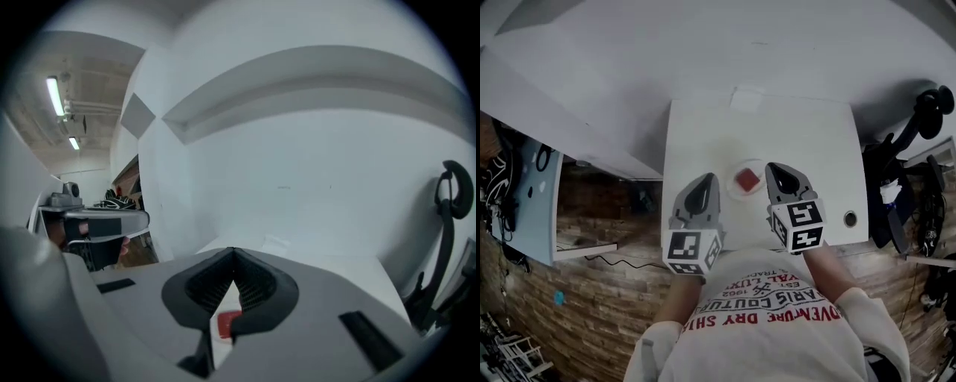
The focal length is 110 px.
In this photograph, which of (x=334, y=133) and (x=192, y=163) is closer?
(x=334, y=133)

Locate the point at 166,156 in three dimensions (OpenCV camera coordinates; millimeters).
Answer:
(-402, -201, 566)

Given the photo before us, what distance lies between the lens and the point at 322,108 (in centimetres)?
29.3

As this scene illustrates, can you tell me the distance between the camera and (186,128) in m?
0.627

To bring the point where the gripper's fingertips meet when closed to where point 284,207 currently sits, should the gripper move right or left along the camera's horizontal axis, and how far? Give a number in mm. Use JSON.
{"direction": "right", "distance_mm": 193}

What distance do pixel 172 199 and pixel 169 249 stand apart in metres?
0.329

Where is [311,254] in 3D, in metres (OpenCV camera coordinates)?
(0.310, 0.262, 0.387)

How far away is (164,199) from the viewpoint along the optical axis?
1.845ft

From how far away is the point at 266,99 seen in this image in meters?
0.380

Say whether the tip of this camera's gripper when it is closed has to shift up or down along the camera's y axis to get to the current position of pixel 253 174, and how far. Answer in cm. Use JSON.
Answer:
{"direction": "up", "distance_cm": 12.5}

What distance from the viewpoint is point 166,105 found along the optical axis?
462 millimetres

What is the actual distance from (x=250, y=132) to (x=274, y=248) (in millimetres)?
513

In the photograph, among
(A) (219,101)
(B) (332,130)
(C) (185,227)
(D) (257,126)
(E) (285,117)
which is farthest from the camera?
(C) (185,227)

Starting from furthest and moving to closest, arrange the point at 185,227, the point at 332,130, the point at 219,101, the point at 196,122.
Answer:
the point at 185,227 → the point at 196,122 → the point at 219,101 → the point at 332,130

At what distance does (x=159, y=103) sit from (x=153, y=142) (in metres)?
0.246

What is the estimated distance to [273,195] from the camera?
438mm

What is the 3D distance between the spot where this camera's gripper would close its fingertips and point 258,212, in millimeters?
388

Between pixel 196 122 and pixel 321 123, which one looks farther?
pixel 196 122

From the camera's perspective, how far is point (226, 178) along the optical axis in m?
0.534

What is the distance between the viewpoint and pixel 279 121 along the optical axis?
37.7 cm

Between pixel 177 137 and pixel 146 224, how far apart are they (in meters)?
0.662

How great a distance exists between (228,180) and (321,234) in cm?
46.5

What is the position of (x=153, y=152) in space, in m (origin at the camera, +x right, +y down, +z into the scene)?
(-0.475, -0.220, 0.533)

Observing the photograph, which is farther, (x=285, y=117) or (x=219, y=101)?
(x=219, y=101)

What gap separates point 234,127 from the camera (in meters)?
0.473

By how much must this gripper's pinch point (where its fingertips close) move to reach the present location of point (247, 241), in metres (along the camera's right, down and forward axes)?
(0.056, 0.194, 0.423)

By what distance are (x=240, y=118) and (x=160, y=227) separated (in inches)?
30.59
